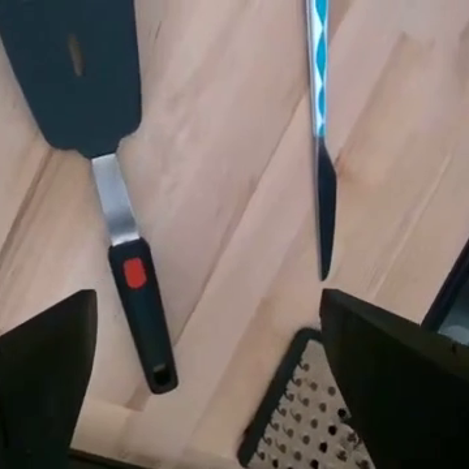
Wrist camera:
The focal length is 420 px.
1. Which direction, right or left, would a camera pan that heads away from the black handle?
right
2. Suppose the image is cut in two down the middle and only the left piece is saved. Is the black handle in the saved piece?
yes
